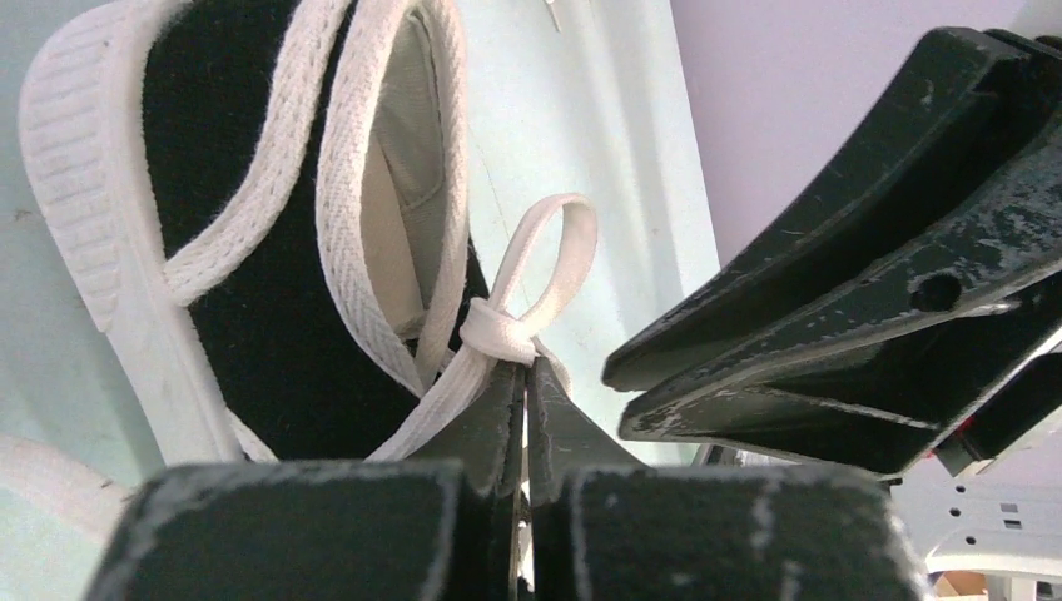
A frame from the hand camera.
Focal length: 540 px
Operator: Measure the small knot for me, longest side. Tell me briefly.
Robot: Lengthwise, the small knot comes in at around 2cm.
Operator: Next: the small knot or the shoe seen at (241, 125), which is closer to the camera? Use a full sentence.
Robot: Of the small knot and the shoe seen at (241, 125), nearest the camera position is the shoe.
